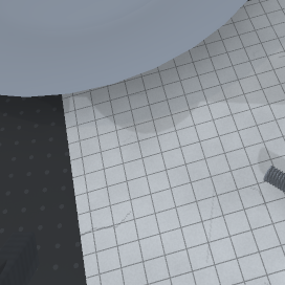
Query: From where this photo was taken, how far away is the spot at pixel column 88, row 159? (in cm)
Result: Maybe 21.0 centimeters.
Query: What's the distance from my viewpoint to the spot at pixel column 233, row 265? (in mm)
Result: Somewhere near 173 millimeters.
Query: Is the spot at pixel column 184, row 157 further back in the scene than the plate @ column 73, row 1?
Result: No
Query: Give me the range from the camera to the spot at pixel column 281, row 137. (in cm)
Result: Roughly 19.4 centimeters.
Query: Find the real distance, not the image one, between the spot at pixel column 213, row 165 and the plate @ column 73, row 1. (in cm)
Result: About 13.6 centimeters.
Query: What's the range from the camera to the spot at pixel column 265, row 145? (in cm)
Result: Maybe 19.4 centimeters.
